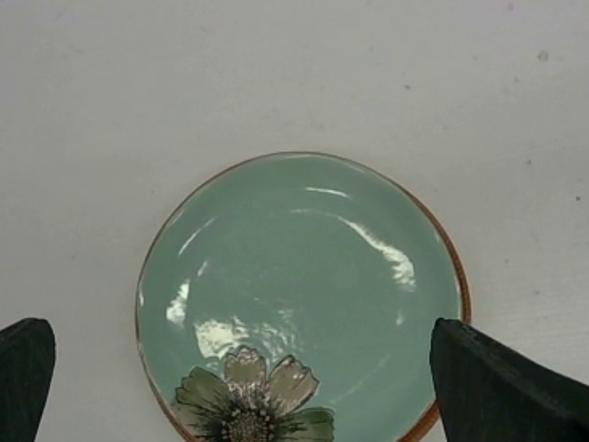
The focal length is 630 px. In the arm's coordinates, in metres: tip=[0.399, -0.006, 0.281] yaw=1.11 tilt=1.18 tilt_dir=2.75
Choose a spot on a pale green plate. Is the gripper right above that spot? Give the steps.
Pale green plate: pixel (297, 286)
Where the gripper would land: (320, 406)
Offset right in the image ≈ -0.013 m
Offset up in the image ≈ 0.075 m
Image right, in the arm's axes = (cos(yaw), sin(yaw)) = (cos(1.11), sin(1.11)) = (0.445, 0.896)
Image up, in the arm's axes = (-sin(yaw), cos(yaw)) = (-0.896, 0.445)
Move = offset right × image right + offset up × image up = -0.013 × (0.445, 0.896) + 0.075 × (-0.896, 0.445) = (-0.073, 0.022) m
New position = tip + move = (0.399, -0.006) + (-0.073, 0.022) = (0.326, 0.016) m
Distance to move = √((-0.073)² + 0.022²) = 0.076 m
Lined up (within 0.02 m)? 0.076 ≥ 0.02, so no
